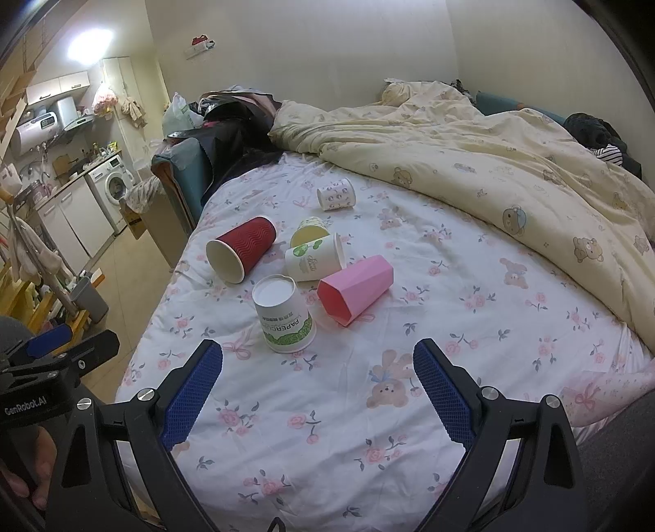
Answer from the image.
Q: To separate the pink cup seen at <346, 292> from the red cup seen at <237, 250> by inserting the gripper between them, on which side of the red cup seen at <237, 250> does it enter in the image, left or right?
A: Right.
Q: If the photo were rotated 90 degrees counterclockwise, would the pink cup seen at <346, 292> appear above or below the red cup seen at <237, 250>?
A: Above.
